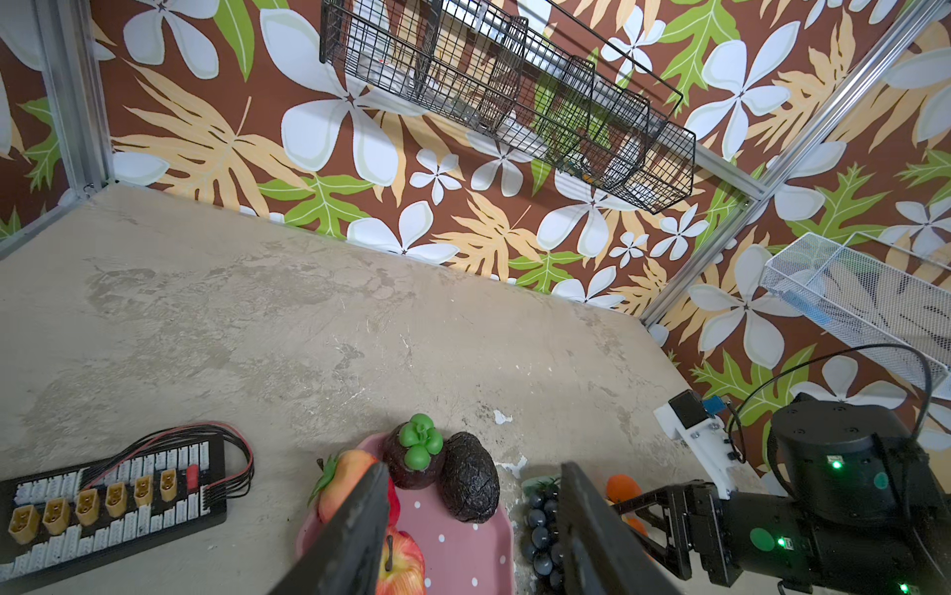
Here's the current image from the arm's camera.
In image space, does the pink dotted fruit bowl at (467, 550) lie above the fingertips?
no

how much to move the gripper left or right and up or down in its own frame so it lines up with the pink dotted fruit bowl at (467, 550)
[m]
0.006 m to the left, then 0.263 m down

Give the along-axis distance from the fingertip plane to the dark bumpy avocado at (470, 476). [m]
0.149 m

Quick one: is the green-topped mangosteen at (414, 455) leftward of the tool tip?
yes

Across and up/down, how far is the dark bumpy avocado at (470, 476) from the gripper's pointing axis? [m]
0.002 m to the left, then 0.201 m down

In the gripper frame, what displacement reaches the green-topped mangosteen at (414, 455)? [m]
0.054 m to the left, then 0.174 m down, then 0.149 m forward

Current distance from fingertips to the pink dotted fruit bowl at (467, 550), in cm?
28.9 cm

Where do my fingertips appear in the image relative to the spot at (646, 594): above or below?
above

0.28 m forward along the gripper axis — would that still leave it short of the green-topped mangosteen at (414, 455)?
no

